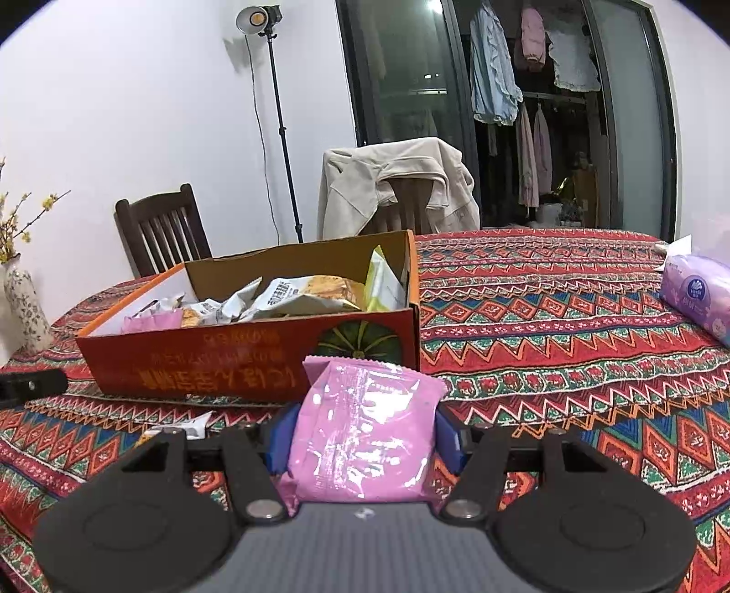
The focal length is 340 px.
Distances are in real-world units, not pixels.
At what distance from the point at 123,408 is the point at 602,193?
3991 millimetres

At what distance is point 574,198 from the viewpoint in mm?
3088

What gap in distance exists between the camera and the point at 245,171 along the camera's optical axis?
150.9cm

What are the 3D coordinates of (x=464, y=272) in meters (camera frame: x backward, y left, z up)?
(-0.440, -0.132, 0.077)

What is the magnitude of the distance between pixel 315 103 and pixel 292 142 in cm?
26.5

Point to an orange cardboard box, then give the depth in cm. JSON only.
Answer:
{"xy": [256, 361], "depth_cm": 22.4}

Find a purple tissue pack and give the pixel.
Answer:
[698,297]

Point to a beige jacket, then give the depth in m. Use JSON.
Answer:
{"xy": [393, 183], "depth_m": 1.107}

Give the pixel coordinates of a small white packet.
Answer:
(191, 427)

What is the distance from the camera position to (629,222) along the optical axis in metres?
1.791

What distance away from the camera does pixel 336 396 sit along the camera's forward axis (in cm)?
12.9

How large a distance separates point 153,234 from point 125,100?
1.635ft

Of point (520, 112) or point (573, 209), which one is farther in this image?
point (573, 209)

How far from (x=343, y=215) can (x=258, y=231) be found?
2.334ft

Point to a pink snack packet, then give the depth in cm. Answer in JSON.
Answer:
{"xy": [365, 429], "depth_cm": 11.7}

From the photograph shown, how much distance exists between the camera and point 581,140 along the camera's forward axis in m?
2.711

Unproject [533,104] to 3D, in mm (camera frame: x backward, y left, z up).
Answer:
(-2324, -1536, 2063)

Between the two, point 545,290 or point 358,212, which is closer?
point 545,290

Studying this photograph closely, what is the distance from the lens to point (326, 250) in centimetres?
41.0

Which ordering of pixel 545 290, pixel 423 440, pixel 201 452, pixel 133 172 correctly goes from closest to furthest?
1. pixel 201 452
2. pixel 423 440
3. pixel 545 290
4. pixel 133 172

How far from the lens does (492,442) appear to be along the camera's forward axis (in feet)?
0.272

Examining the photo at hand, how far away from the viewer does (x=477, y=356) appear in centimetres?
26.5
